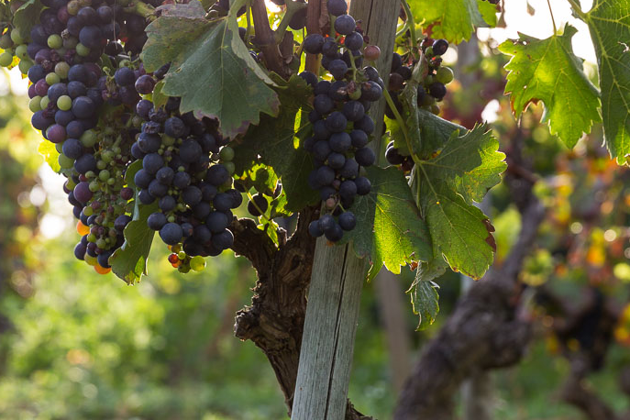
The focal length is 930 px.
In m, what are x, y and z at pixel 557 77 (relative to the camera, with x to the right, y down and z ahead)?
(0.42, -0.23, 1.59)

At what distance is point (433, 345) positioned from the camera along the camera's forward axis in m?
4.04

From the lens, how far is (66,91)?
1.48m

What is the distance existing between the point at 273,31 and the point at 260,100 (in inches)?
10.7

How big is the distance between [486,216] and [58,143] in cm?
70

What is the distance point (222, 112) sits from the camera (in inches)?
52.0

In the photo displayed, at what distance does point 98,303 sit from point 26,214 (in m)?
1.48

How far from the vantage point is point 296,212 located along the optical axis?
1.62 metres

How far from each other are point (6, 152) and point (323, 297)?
10911 millimetres

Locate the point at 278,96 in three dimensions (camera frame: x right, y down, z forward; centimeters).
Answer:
(-6, -18, 145)

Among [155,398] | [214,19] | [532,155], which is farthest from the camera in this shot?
[155,398]

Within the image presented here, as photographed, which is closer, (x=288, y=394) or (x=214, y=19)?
(x=214, y=19)

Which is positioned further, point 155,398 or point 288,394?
point 155,398

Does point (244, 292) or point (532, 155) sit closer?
point (532, 155)

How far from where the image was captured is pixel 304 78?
145cm

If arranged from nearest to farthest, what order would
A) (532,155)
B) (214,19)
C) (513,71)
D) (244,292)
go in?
(214,19), (513,71), (532,155), (244,292)

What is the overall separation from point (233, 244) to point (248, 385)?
10323mm

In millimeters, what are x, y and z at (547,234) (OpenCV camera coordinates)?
(1541, 166, 6081)

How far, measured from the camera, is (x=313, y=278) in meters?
1.63

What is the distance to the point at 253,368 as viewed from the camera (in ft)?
41.4

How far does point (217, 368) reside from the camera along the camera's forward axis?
39.9ft

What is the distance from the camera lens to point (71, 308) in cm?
1241

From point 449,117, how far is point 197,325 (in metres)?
7.18
